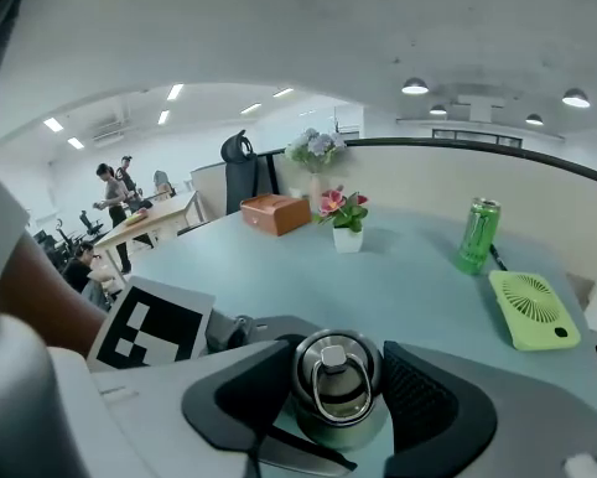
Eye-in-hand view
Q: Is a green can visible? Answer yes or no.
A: yes
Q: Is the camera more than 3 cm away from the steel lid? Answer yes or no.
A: yes
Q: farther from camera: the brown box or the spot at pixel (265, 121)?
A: spot at pixel (265, 121)
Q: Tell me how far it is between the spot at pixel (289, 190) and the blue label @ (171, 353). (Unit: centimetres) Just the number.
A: blue label not visible
